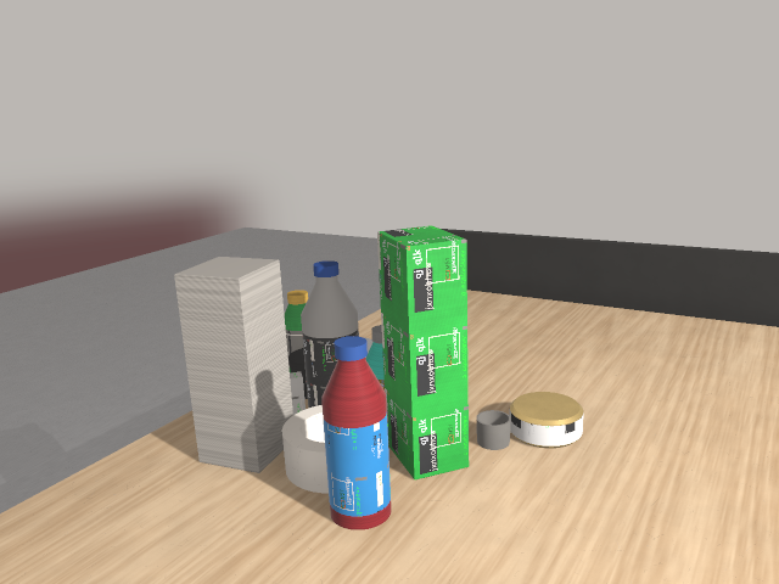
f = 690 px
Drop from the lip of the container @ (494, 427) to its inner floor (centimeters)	2.7
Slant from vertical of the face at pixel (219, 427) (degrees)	0
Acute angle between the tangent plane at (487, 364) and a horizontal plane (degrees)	0
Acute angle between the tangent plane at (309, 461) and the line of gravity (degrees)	0
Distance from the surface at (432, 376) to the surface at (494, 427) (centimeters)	12.2
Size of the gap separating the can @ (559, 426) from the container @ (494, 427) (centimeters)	0.6
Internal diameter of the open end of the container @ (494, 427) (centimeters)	3.5
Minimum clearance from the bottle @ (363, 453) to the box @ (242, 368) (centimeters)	10.8
